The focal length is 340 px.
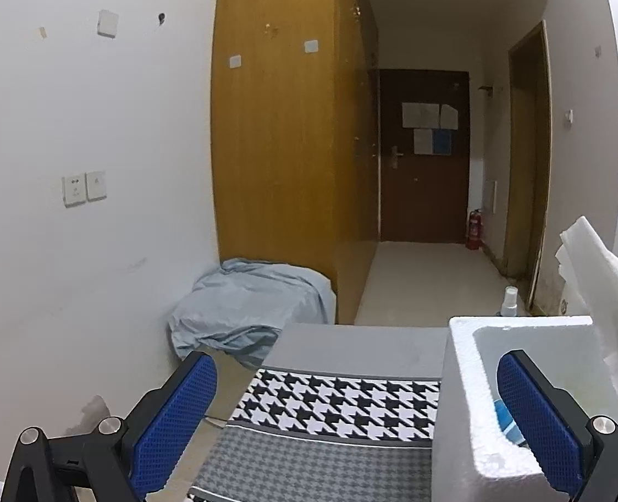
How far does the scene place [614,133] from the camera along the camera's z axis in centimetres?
96.4

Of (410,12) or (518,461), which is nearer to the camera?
(518,461)

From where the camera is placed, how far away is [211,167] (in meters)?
1.546

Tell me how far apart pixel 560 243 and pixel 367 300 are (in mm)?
1413

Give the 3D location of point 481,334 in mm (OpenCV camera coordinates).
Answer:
(146, 72, 256)

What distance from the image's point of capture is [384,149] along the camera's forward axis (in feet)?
12.191

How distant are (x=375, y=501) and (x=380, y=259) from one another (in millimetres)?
3204

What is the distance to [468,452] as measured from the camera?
146 mm

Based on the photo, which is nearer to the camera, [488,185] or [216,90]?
[216,90]

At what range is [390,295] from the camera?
2.529 m

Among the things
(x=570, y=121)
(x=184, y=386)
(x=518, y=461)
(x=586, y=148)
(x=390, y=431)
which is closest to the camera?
(x=184, y=386)

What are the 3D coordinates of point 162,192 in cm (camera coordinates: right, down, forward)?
(-57.1, -22.4, 121.1)

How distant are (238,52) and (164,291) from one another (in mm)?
1096

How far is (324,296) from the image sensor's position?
1457mm

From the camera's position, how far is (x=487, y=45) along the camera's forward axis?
9.083 ft

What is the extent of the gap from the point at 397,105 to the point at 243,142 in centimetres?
270.0

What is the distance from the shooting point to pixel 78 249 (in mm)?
832

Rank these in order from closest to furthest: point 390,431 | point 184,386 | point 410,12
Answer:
point 184,386
point 390,431
point 410,12

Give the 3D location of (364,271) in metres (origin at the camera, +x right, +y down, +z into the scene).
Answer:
(0.424, 0.157, 2.584)

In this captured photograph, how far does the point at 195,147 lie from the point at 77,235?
0.723 metres

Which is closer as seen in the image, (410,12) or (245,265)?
(245,265)

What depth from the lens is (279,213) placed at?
5.001 ft

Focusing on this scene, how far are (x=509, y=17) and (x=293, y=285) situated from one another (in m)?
2.857
